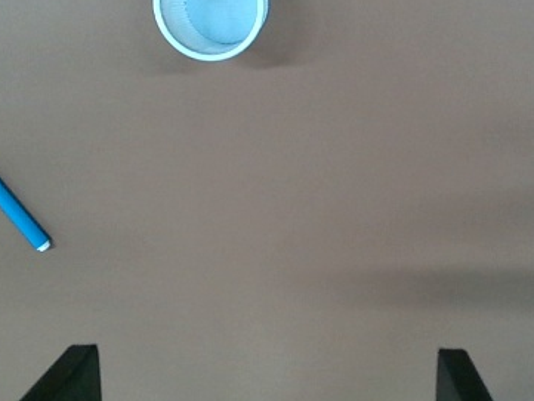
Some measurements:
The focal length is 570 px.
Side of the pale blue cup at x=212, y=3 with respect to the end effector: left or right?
left

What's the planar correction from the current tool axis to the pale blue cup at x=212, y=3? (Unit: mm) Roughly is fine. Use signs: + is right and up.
[-81, 159]

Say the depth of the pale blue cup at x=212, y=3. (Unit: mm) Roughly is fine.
547

